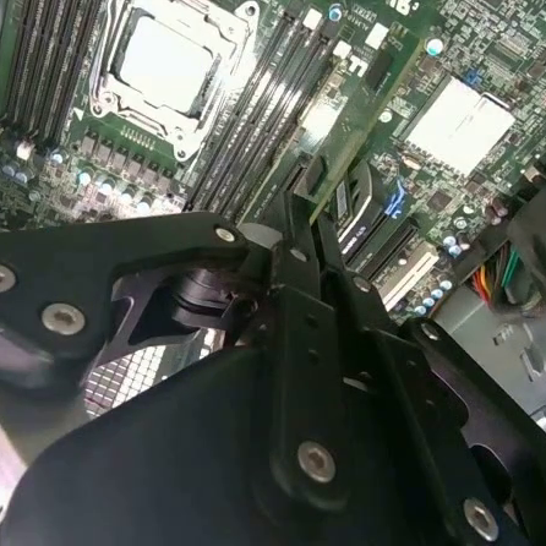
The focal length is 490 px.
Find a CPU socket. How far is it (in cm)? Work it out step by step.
Pixel: (169, 53)
Edges: (101, 40), (234, 87)
Size in the image = √((234 − 101)² + (87 − 40)²) = 141 px
Real size ≈ 7.7 cm
Depth = focal length × real size ÷ size in the image = 490 × 7.7 ÷ 141 = 26.8 cm
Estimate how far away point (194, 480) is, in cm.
6.3
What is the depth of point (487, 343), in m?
0.292
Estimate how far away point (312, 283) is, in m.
0.117
